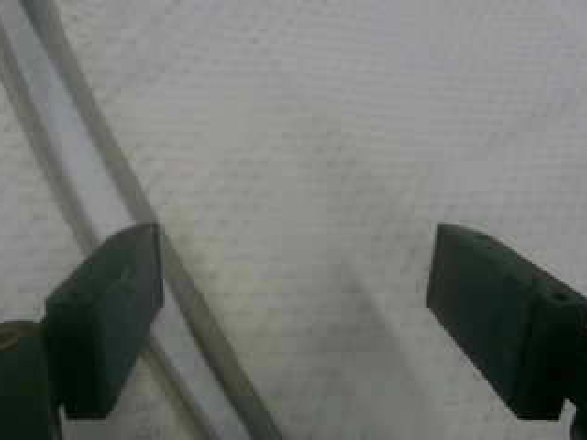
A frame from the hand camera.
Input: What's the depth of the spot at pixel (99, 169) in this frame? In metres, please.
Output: It's about 0.122 m away.
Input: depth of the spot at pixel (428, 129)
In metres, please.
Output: Somewhere near 0.170 m.
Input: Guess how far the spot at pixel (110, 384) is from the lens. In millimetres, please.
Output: Depth: 60 mm.
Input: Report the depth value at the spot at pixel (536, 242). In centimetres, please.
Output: Close to 16.1 cm.
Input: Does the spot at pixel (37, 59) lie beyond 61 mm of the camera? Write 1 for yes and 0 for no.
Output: 1
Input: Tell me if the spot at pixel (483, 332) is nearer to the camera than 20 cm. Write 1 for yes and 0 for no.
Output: 1
